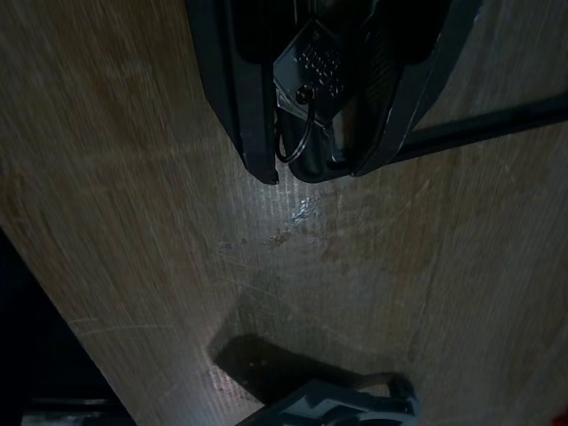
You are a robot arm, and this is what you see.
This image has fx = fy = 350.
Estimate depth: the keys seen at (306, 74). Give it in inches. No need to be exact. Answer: 3 inches.
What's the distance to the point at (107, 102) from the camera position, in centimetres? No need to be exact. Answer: 10 centimetres.
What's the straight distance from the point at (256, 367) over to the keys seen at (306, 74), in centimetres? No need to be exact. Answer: 16 centimetres.
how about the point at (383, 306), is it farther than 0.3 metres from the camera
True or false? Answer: False.
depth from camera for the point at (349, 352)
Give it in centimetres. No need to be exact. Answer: 19 centimetres.
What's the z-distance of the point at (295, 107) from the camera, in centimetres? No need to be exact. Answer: 9 centimetres.
